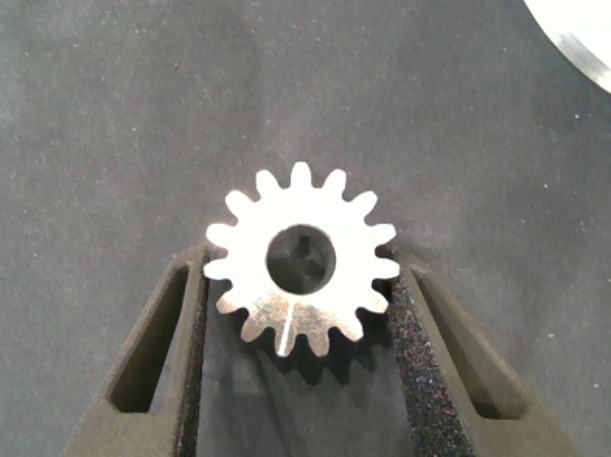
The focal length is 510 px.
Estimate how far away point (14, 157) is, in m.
0.139
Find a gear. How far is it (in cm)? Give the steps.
Location: (300, 212)
Edge pixels: (257, 184), (345, 336)
Size in pixels = √((345 - 257)² + (336 - 184)²) = 176 px
Physical size ≈ 4.0 cm
Depth = focal length × physical size / size in pixels = 510 × 4.0 / 176 = 11.6 cm
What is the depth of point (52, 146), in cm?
13.8
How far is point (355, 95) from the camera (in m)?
0.135
